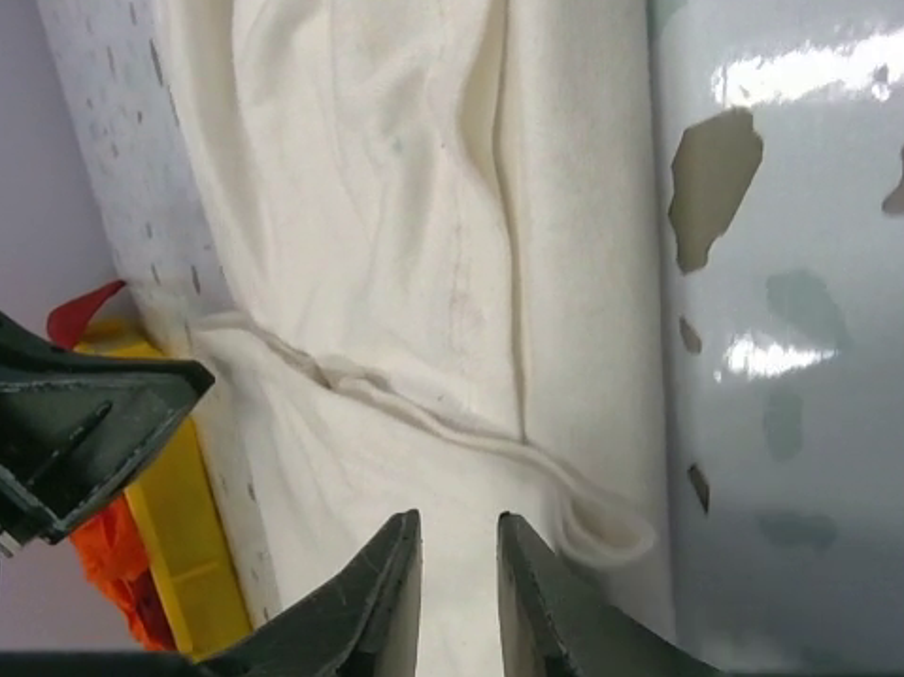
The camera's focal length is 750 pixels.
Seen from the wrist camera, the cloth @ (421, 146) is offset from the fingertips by 0.8 centimeters left.
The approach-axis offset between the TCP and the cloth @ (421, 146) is 6.3 centimeters.
